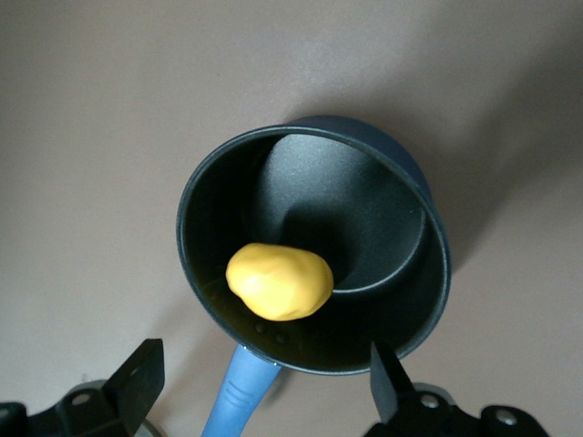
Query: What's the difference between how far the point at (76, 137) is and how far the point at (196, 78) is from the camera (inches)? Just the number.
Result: 2.4
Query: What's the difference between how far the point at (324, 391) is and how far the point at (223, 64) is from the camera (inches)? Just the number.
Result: 3.5
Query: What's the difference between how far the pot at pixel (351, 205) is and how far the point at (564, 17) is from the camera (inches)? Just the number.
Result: 2.9
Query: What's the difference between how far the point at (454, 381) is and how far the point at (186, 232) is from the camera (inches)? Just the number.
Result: 2.7
